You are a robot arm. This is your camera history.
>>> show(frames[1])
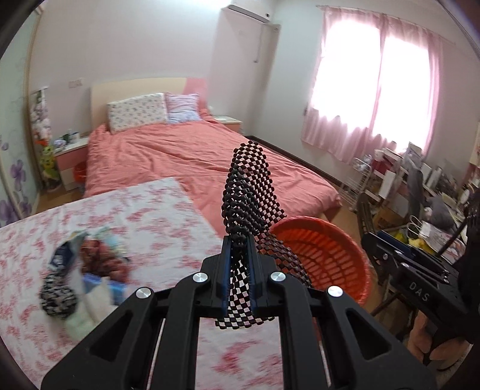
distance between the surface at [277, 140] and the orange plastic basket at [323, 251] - 270.5 cm
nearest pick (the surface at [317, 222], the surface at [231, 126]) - The surface at [317, 222]
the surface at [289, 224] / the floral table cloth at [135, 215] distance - 33.9 cm
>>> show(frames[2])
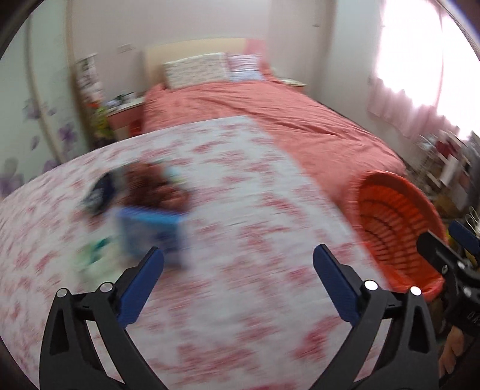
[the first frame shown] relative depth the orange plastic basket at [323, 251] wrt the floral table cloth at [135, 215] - 11.4 cm
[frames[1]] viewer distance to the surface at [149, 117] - 169.2 cm
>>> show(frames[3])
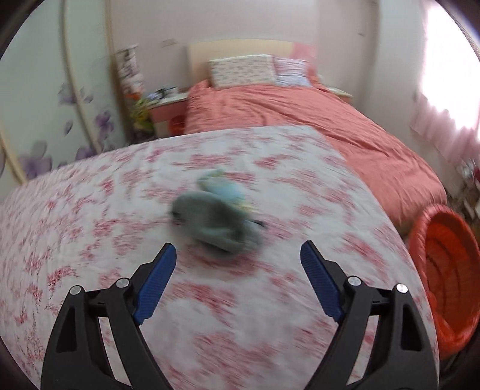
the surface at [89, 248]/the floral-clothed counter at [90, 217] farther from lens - The floral-clothed counter at [90, 217]
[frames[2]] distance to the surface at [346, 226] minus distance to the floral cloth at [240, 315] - 6.7 cm
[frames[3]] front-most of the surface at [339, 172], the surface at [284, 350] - The surface at [284, 350]
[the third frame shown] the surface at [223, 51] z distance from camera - 153.6 cm
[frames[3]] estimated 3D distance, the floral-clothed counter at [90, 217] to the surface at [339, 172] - 38.3 cm
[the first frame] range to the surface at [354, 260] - 37.7 cm
